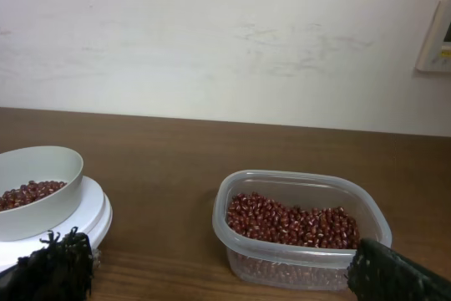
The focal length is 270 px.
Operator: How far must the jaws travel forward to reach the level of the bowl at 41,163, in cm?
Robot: about 21.6 cm
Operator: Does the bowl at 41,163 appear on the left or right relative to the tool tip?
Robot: left
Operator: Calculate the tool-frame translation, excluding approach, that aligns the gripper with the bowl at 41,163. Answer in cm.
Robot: 22.5 cm left; 7.9 cm down
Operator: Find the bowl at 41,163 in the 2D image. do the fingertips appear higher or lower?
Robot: lower
